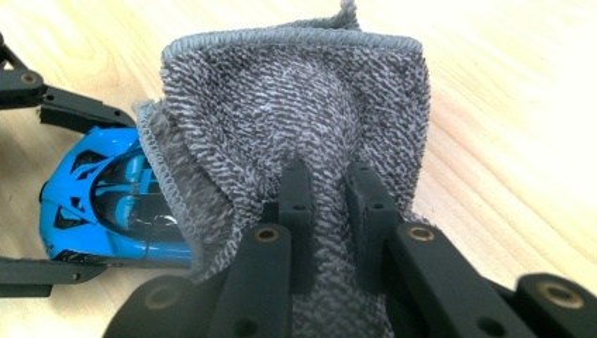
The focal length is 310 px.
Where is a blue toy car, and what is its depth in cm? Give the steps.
Pixel: (106, 220)
Edge pixels: (115, 128), (115, 264)
Size in pixels = 264 - 128 = 136 px
Real size ~ 6.5 cm
Depth = focal length * real size / size in pixels = 310 * 6.5 / 136 = 14.8 cm
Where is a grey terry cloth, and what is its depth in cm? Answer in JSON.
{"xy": [303, 89], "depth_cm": 9.6}
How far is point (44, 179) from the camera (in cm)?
17.2
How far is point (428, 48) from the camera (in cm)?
18.9
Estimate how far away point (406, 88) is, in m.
0.095
